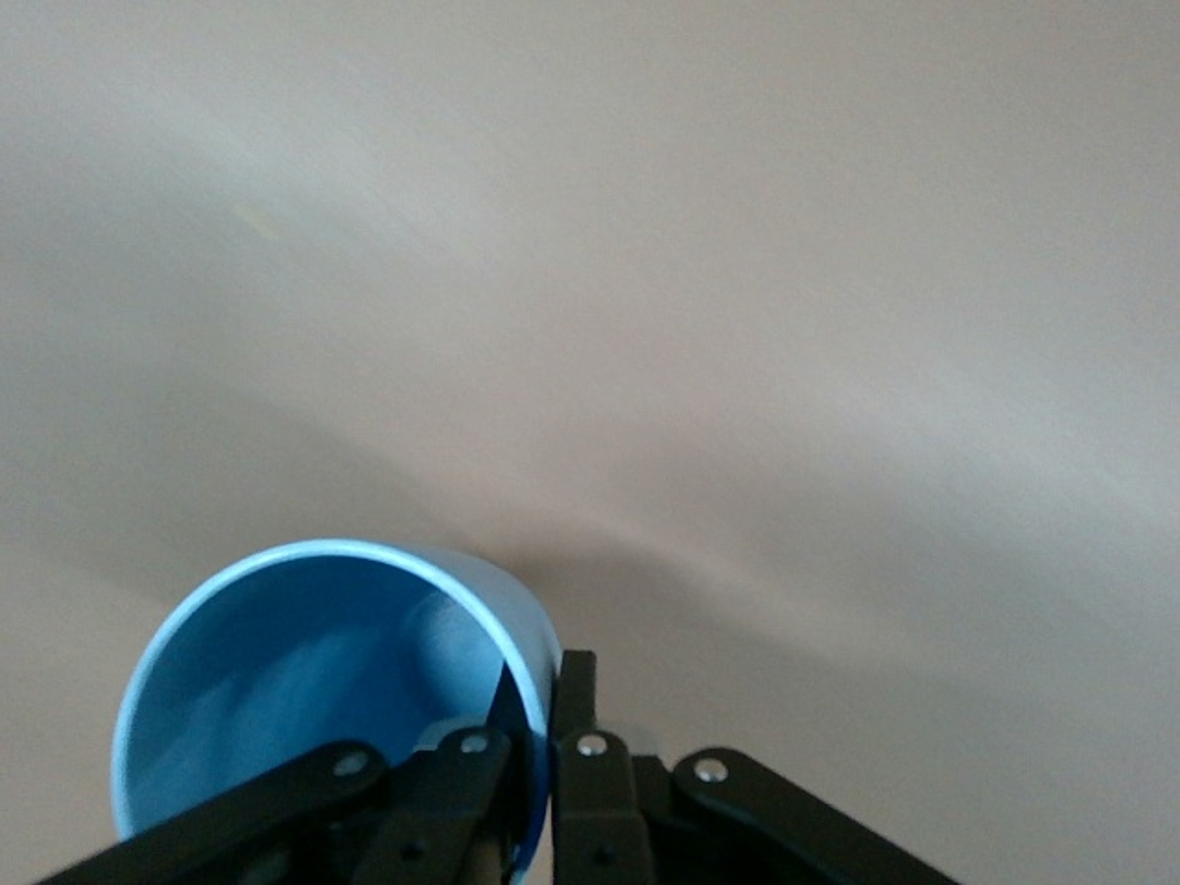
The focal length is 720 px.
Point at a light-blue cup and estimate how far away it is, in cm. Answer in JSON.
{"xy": [318, 644], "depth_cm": 17.3}
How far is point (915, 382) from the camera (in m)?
0.22
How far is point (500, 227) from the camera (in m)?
0.22
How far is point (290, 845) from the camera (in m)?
0.10
